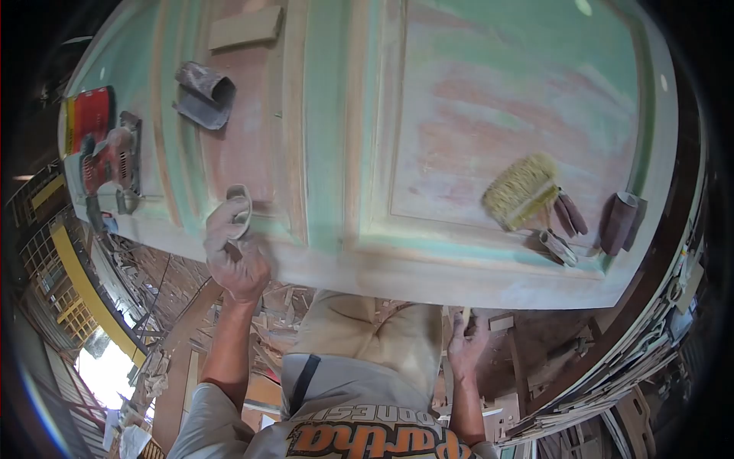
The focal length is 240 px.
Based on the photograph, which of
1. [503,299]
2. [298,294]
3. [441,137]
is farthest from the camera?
[298,294]

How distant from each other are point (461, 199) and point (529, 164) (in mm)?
101

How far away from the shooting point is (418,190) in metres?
0.282

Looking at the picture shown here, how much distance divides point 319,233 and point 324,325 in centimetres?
29.4

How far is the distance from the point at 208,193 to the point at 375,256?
0.289m

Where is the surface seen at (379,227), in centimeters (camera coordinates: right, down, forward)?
(2.2, -1.6, 32.4)

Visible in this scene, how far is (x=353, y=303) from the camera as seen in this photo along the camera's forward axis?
60.1cm

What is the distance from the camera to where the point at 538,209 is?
9.65 inches

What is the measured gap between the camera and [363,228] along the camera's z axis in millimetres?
326

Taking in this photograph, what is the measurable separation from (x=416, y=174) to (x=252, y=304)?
0.291m

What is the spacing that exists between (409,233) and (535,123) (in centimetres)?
22.7

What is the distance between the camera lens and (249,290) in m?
0.285

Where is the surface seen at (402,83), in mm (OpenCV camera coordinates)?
(42, -171, 216)

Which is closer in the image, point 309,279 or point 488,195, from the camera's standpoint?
point 488,195

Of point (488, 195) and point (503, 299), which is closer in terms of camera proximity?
point (488, 195)

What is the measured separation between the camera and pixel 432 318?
0.649m

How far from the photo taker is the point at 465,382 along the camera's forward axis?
0.393 meters

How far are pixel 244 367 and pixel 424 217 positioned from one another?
0.379m

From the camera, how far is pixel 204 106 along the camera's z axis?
227mm

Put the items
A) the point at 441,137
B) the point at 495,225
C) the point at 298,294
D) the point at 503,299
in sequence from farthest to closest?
1. the point at 298,294
2. the point at 503,299
3. the point at 495,225
4. the point at 441,137

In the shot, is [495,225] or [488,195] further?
[495,225]

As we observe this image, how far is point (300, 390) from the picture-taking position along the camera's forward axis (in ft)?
1.340

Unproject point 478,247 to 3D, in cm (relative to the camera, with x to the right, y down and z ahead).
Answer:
(16.2, 1.1, 30.5)
